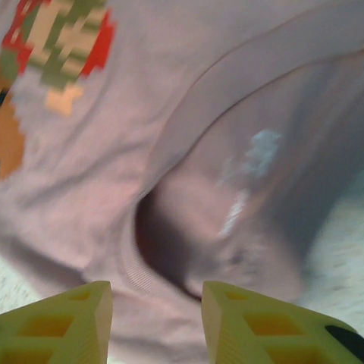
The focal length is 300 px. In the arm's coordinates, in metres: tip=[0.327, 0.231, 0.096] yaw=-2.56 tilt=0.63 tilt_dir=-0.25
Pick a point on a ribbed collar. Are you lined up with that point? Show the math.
Ribbed collar: at (136, 277)
Spot straight below the gripper: (216, 248)
Offset right in the picture: about -0.042 m
Offset up in the picture: about -0.018 m
Picture right, in the arm's axes = (cos(yaw), sin(yaw)) = (cos(-2.56), sin(-2.56)) = (-0.836, -0.549)
Picture up, in the arm's axes = (-sin(yaw), cos(yaw)) = (0.549, -0.836)
Move = offset right * picture right + offset up * picture up = -0.042 * (-0.836, -0.549) + (-0.018) * (0.549, -0.836) = (0.025, 0.038) m
Target = tip + move = (0.327, 0.231) + (0.025, 0.038) = (0.352, 0.269) m
Length of the move = sqrt(0.025^2 + 0.038^2) = 0.045 m
Lined up (within 0.02 m)? 0.045 >= 0.02, so no
